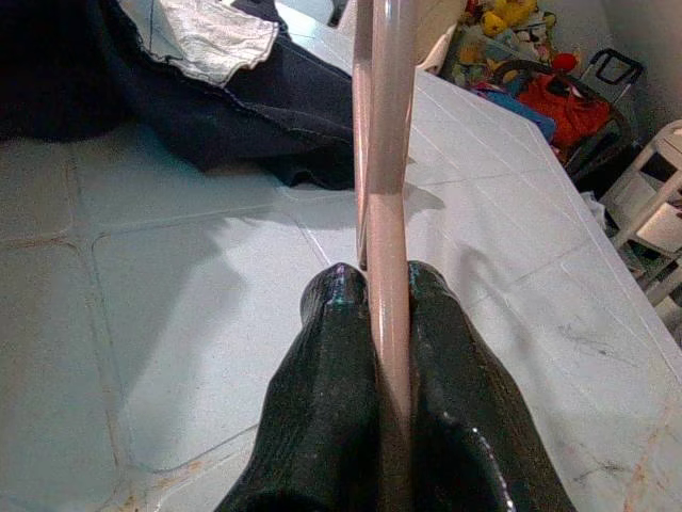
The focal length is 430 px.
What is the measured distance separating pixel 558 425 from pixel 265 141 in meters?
0.20

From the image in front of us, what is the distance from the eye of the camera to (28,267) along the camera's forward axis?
14.8 centimetres

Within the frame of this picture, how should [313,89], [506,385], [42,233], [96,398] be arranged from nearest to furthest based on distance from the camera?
[506,385] < [96,398] < [42,233] < [313,89]

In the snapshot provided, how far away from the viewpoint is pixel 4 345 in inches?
4.96

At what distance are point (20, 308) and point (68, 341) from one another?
0.76 inches

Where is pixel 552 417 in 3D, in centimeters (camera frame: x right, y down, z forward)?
(9.8, 7.7, 19.6)

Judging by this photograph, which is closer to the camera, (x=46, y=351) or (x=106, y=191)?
(x=46, y=351)

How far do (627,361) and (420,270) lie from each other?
9.68 inches

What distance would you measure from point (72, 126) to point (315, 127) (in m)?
0.12

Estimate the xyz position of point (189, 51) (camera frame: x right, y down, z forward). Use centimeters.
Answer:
(-7.1, -9.4, 20.3)

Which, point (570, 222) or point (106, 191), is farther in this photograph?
point (570, 222)

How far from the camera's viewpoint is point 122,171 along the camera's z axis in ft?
0.67

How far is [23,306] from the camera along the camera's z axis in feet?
0.45

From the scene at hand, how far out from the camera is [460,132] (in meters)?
0.50

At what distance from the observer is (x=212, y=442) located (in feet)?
0.42

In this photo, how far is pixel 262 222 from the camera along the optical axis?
0.22 m

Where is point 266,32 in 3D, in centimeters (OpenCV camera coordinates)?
(-4.2, -12.3, 24.3)

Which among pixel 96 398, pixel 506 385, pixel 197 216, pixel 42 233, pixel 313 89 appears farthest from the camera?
pixel 313 89

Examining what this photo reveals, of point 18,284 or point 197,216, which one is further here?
point 197,216

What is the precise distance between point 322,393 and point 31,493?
0.09m

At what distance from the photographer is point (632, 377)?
0.819 ft

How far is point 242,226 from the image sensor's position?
21.1 cm

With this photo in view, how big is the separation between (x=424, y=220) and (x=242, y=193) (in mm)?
128
